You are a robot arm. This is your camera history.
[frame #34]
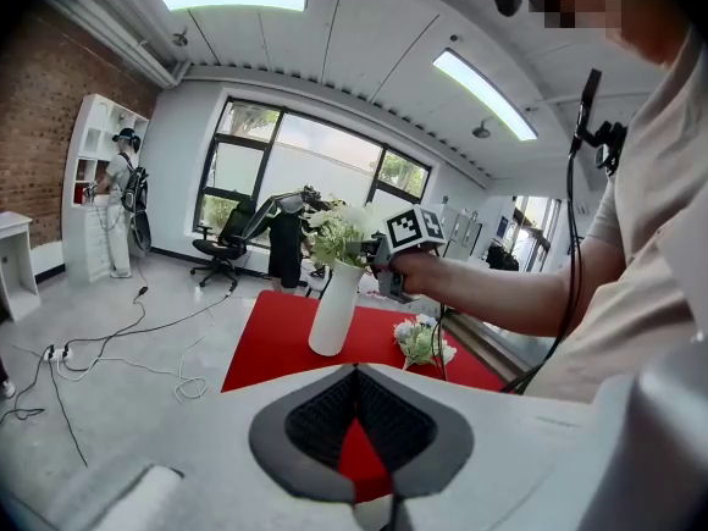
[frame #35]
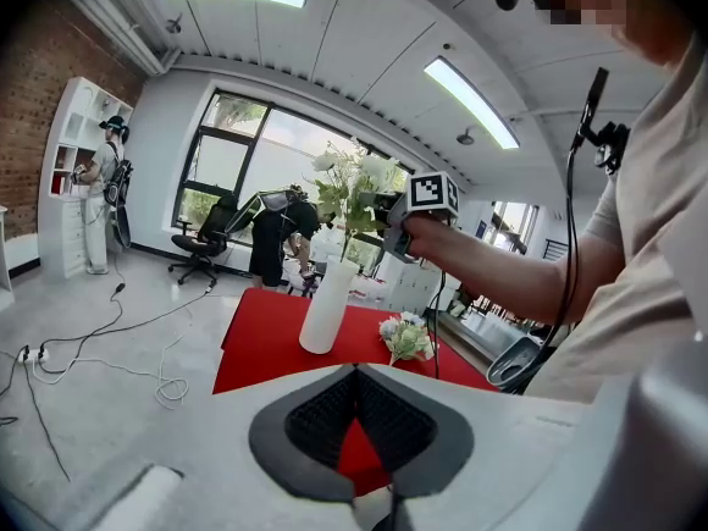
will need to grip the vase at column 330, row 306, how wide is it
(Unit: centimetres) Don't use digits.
eight centimetres

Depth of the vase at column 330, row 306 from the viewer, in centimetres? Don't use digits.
forty-two centimetres

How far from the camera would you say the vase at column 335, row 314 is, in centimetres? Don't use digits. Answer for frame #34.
forty-one centimetres

